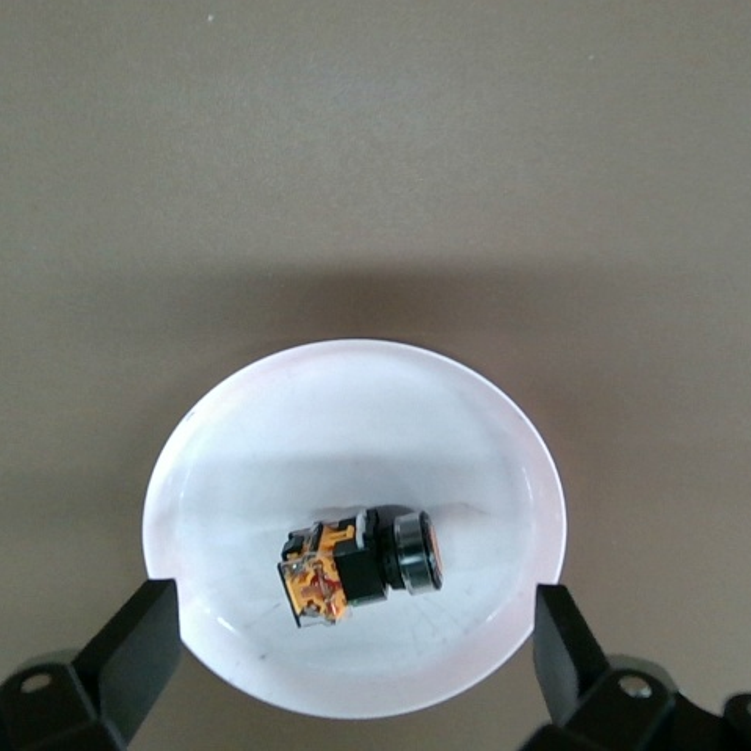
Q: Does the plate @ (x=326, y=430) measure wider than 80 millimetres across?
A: Yes.
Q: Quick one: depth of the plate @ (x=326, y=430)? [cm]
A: That's 26.9 centimetres.
